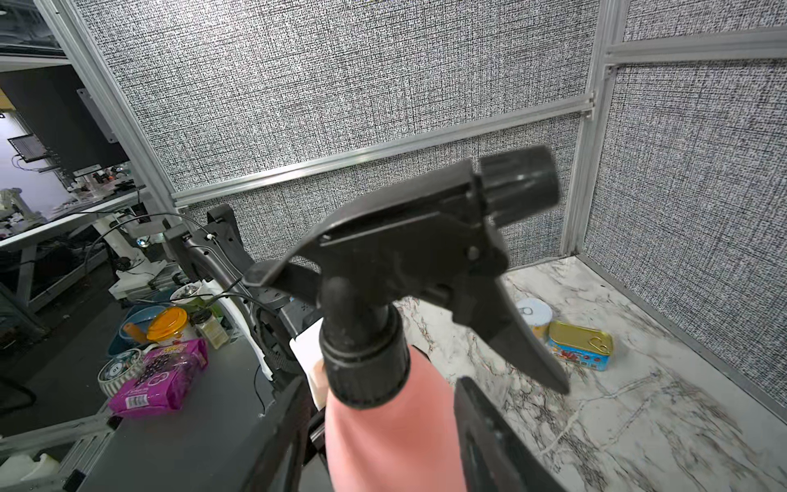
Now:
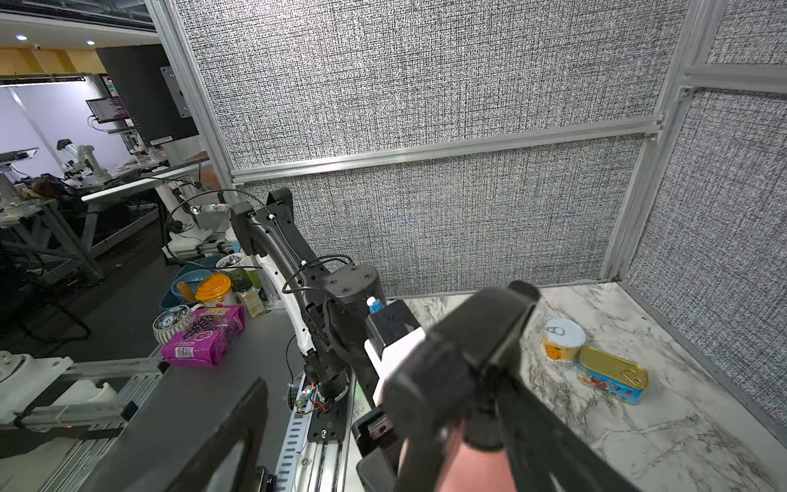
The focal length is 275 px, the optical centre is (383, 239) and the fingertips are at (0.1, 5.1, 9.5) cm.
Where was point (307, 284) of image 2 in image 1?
[253, 303]
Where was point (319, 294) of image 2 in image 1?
[267, 312]
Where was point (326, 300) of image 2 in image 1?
[272, 316]
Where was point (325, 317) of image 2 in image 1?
[275, 335]
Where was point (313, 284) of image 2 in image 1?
[260, 302]
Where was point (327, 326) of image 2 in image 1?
[277, 343]
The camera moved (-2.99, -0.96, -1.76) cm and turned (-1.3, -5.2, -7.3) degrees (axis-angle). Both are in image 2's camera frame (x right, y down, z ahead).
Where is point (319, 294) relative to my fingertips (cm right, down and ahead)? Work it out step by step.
Match in image 1: (267, 312)
Lens distortion: small
With the camera's turn undone = (267, 312) rotated by (1.3, 5.2, 7.3) degrees = (288, 290)
Disparity in x = 288 − 319 = -31 px
Pixels from centre = 288 − 383 = -95 px
Depth = (focal length × move right − pixels from centre × move ahead) / disparity = (275 × (-2.99) − (-95) × (-1.76)) / (-31) = (-822.25 − 167.2) / (-31) = -989.45 / (-31) = 31.9 cm
Right of the camera ≈ -7.4 cm
Down from the camera ≈ 6.0 cm
Offset = (right, down, depth) − fingertips = (-7.4, 6.0, 31.9) − (0.1, 5.1, 9.5) = (-7.5, 0.9, 22.4) cm
Would the fingertips close on that exact spot? no
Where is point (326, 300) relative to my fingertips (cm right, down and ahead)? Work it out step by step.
Match in image 1: (272, 316)
Lens distortion: small
With the camera's turn undone = (272, 316) rotated by (1.3, 5.2, 7.3) degrees = (292, 294)
Disparity in x = 292 − 326 = -34 px
Pixels from centre = 292 − 383 = -91 px
Depth = (focal length × move right − pixels from centre × move ahead) / disparity = (275 × (-2.99) − (-91) × (-1.76)) / (-34) = (-822.25 − 160.16) / (-34) = -982.41 / (-34) = 28.9 cm
Right of the camera ≈ -6.0 cm
Down from the camera ≈ 6.0 cm
Offset = (right, down, depth) − fingertips = (-6.0, 6.0, 28.9) − (0.1, 5.1, 9.5) = (-6.1, 0.9, 19.4) cm
Would the fingertips close on that exact spot? no
